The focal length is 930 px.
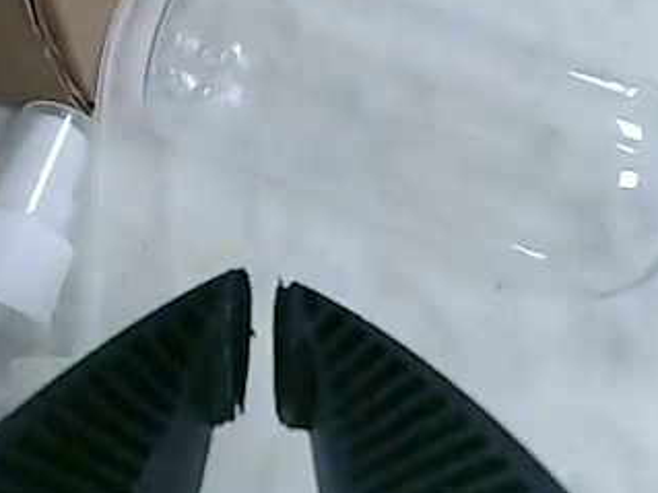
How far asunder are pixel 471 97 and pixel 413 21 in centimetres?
2.3

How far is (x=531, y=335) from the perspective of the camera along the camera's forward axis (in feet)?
0.586

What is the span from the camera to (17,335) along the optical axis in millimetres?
175

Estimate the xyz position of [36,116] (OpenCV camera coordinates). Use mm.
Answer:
(-59, -26, 183)

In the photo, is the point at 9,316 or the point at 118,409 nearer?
the point at 118,409

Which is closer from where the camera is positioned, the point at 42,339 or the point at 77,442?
the point at 77,442

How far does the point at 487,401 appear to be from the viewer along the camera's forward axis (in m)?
0.175

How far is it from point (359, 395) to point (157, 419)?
24 mm

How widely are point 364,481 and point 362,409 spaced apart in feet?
0.043

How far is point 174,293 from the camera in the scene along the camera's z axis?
179 millimetres

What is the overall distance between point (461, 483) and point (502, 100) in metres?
0.119

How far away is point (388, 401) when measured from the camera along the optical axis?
0.111m

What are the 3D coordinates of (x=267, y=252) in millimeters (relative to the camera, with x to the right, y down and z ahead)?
(-12, 1, 183)

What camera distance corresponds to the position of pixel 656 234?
0.189 m

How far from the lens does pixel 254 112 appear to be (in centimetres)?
19.5

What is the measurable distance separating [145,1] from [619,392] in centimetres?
12.8

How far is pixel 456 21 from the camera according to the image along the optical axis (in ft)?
0.674

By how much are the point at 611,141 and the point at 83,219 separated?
0.360ft

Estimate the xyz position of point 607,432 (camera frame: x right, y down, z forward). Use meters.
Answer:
(0.050, 0.033, 0.173)

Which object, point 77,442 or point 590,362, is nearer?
point 77,442

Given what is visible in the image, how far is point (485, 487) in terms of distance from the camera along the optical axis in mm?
95
